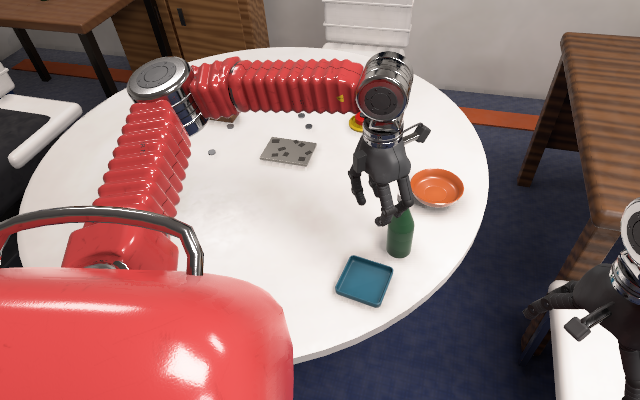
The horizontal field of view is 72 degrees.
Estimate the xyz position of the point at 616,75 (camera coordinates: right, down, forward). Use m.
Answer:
(0.984, -0.413, 1.457)

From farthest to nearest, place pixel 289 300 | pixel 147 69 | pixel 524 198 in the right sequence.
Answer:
pixel 524 198 > pixel 289 300 > pixel 147 69

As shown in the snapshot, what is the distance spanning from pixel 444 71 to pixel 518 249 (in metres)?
1.325

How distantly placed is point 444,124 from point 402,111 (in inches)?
31.01

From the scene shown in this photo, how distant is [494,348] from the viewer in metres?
1.608

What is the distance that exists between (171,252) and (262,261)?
0.484m

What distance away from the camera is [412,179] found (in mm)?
1104

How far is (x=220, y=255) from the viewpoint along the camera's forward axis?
1.011 metres

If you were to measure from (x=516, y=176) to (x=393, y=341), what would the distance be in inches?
44.80

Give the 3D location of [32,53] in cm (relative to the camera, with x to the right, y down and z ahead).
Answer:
(-198.5, -101.2, 303.2)

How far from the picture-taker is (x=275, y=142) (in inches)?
50.34

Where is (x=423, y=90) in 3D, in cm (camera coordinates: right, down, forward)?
(34.2, -36.2, 145.2)

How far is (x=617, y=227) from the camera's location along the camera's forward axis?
3.462ft

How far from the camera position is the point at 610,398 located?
3.326ft

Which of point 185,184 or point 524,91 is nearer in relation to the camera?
point 185,184

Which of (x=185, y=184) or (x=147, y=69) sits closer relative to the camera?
(x=147, y=69)

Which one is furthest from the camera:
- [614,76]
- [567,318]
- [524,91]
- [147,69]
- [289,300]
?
[524,91]

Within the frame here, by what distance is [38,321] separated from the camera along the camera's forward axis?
0.139m

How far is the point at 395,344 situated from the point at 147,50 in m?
2.330

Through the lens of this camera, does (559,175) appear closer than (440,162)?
No

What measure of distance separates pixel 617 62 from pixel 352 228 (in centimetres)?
118.8

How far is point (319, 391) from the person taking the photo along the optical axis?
1533 mm

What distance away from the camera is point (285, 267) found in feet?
3.207
